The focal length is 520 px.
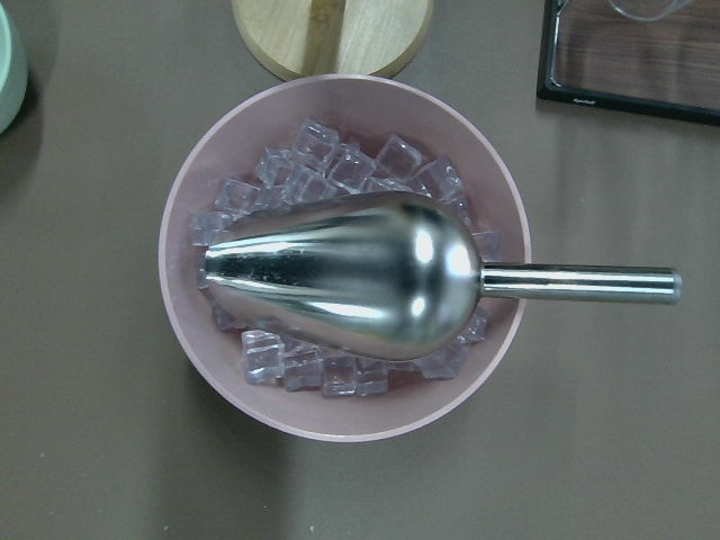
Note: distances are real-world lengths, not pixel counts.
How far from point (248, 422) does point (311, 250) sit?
0.156 m

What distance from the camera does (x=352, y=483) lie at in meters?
0.362

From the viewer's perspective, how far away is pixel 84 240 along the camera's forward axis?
0.372 meters

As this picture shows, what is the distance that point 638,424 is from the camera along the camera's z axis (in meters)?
0.375

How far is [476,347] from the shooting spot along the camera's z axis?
304 millimetres

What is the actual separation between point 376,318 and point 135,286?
0.196 metres

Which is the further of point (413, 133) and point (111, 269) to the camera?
point (111, 269)

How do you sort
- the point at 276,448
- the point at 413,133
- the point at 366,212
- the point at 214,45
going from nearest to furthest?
the point at 366,212 → the point at 413,133 → the point at 276,448 → the point at 214,45

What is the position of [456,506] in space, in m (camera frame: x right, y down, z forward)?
(0.066, 0.167, 0.363)

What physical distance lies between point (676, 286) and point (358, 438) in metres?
0.175

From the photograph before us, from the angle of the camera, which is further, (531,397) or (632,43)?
(632,43)

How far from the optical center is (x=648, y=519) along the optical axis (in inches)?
14.47

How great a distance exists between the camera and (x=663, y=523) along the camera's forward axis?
0.367 m

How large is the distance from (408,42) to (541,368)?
0.850 ft

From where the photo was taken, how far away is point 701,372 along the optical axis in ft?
1.249

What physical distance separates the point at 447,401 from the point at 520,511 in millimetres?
148

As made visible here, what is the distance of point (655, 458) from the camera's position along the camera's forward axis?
14.66 inches

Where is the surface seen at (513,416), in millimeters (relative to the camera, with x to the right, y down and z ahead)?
(109, 106, 372)

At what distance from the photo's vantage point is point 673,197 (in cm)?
39.4

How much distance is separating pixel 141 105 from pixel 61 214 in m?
0.098

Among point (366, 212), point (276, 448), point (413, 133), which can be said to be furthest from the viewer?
point (276, 448)

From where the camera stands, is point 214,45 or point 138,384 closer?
point 138,384

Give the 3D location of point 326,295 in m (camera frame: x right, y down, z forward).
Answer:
(-0.018, 0.014, 0.273)
